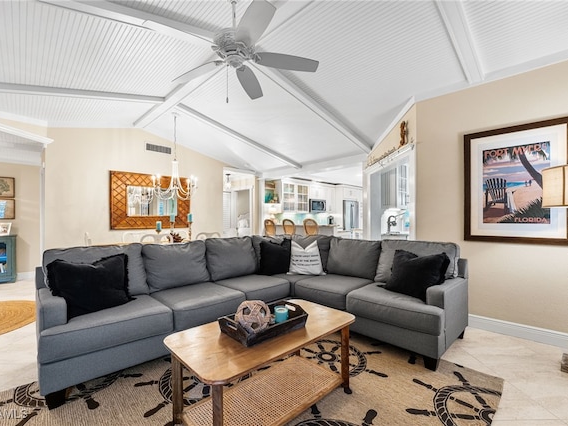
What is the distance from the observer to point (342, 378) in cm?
192

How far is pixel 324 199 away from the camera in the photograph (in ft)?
31.3

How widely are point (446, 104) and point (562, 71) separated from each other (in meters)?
0.93

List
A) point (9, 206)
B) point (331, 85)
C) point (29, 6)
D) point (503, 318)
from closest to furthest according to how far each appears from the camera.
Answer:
point (29, 6) → point (503, 318) → point (331, 85) → point (9, 206)

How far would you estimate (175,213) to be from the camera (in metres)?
6.20

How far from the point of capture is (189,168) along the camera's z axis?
21.4 ft

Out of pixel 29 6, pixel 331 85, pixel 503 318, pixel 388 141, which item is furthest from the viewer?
pixel 388 141

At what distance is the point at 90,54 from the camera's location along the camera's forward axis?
299 cm

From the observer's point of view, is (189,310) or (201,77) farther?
(201,77)

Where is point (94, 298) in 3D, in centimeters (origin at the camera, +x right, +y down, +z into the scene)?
(-140, 63, 205)

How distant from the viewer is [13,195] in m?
5.44

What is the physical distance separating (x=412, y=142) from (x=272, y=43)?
2.02 m

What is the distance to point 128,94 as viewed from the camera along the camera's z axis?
4.11 m

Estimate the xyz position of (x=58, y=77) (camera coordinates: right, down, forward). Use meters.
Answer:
(-2.75, -1.65, 3.38)

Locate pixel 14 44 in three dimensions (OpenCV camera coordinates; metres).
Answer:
(-2.63, -1.64, 2.69)

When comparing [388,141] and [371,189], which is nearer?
[388,141]

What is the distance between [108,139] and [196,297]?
14.6ft

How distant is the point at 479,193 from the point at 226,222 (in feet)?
23.1

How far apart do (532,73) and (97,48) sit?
4352 mm

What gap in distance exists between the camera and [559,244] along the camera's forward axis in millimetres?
2636

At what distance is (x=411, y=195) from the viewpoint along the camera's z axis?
360cm

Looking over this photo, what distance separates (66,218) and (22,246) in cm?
158

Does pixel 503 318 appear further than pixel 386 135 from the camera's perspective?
No
